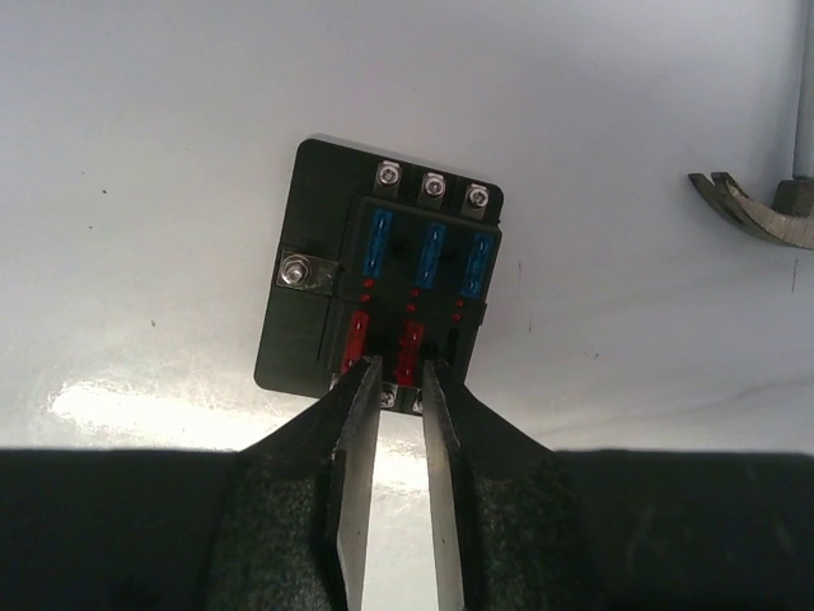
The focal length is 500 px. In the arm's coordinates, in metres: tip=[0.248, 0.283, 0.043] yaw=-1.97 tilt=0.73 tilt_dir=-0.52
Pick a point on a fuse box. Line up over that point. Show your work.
Fuse box: pixel (394, 287)
Where the gripper would land: (389, 361)
Error right in the picture ≈ 0.002 m
Error up in the picture ≈ 0.024 m
Picture right, in the arm's axes = (cos(yaw), sin(yaw)) = (cos(-1.97), sin(-1.97)) = (-0.389, -0.921)
Picture up, in the arm's axes = (-sin(yaw), cos(yaw)) = (0.921, -0.389)
Move = error right × picture right + error up × picture up = 0.002 × (-0.389, -0.921) + 0.024 × (0.921, -0.389) = (0.021, -0.011) m
Goal = tip + move = (0.248, 0.283) + (0.021, -0.011) = (0.269, 0.272) m
Distance to move = √(0.021² + (-0.011)²) = 0.024 m
Lined up before the move (within 0.02 m)? 0.024 ≥ 0.02, so no
